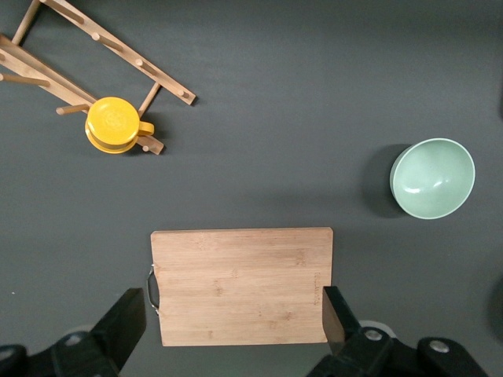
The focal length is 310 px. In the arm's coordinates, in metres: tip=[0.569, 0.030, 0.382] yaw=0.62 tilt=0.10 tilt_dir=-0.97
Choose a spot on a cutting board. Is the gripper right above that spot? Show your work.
Cutting board: pixel (236, 286)
Spot straight below the gripper: (248, 185)
Gap right in the image: about -0.026 m
Gap up in the image: about -0.191 m
Image right, in the arm's axes = (cos(yaw), sin(yaw)) = (cos(0.62), sin(0.62)) = (0.814, 0.581)
Image up, in the arm's axes = (-sin(yaw), cos(yaw)) = (-0.581, 0.814)
Move = gap right * image right + gap up * image up = -0.026 * (0.814, 0.581) + (-0.191) * (-0.581, 0.814) = (0.090, -0.171) m
Goal = tip + move = (0.569, 0.030) + (0.090, -0.171) = (0.659, -0.141) m
Distance to move = sqrt(0.090^2 + (-0.171)^2) = 0.193 m
Lined up (within 0.02 m)? 0.193 >= 0.02, so no
